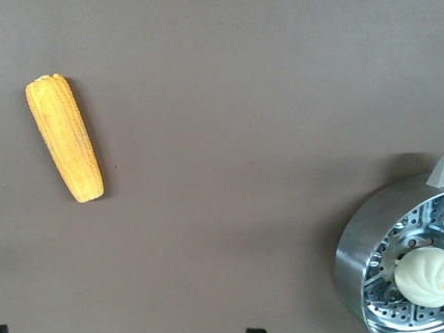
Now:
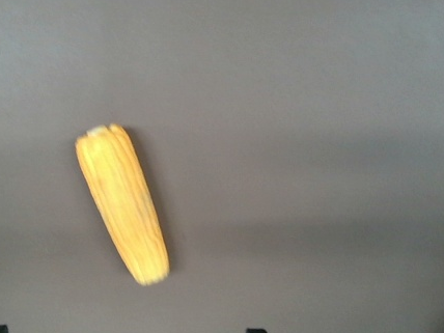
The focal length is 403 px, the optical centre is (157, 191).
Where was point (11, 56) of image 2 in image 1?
out of view
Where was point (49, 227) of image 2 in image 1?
[5, 163]
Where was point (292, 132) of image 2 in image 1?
[193, 79]
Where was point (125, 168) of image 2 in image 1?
[64, 105]
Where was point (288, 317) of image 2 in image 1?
[200, 230]
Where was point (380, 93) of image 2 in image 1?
[255, 49]
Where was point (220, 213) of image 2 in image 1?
[142, 145]
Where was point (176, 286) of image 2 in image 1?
[111, 208]
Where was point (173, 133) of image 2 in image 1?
[103, 81]
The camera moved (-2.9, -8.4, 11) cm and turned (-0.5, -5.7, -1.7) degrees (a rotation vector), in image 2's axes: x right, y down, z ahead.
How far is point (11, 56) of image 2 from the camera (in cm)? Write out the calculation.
Match in image 1: out of view, so can't triangulate
Depth: about 37.9 cm
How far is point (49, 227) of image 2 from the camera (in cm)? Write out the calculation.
Match in image 1: (5, 163)
Lens distortion: small
Without the rotation = (5, 163) rotated by (0.5, 5.7, 1.7) degrees = (50, 157)
Shift in y = 157 - 227 = -70 px
Pixels from centre = 157 - 191 = -34 px
Depth = (focal length * move down - pixels from centre * move ahead) / shift = (403 * (-8.4) - (-34) * 11) / (-70) = (-3385.2 - (-374)) / (-70) = -3011.2 / (-70) = 43.0 cm
